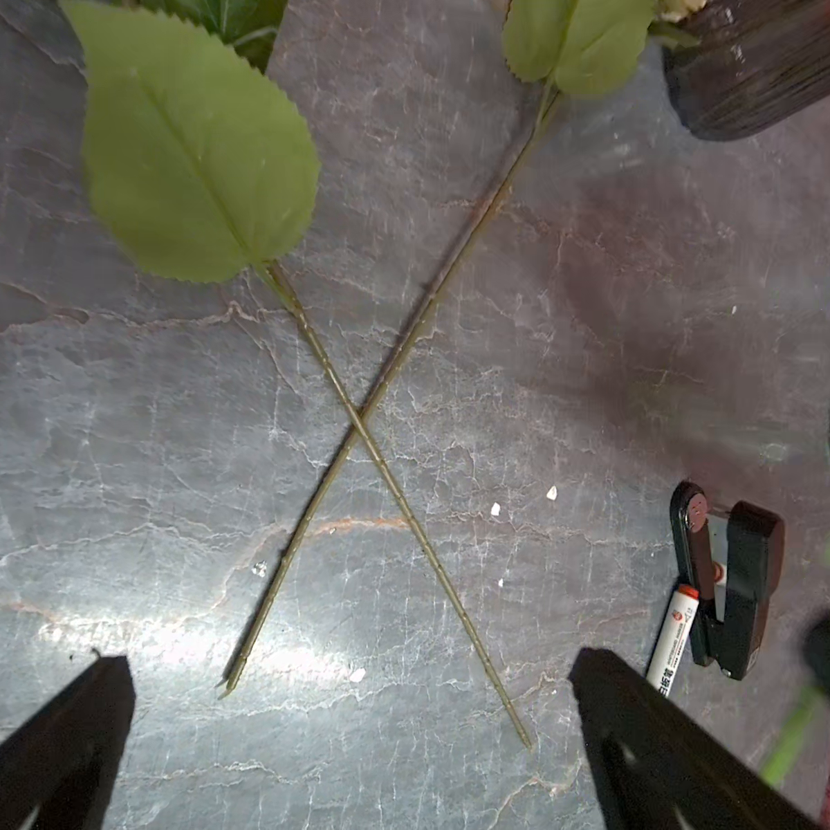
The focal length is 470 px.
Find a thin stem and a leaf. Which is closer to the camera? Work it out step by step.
Thin stem: pixel (422, 318), depth ~ 23.7 cm
Leaf: pixel (200, 160), depth ~ 14.2 cm
Depths: 14.2 < 23.7
Answer: leaf
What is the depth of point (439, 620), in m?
0.26
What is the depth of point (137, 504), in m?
0.19
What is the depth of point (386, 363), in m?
0.24
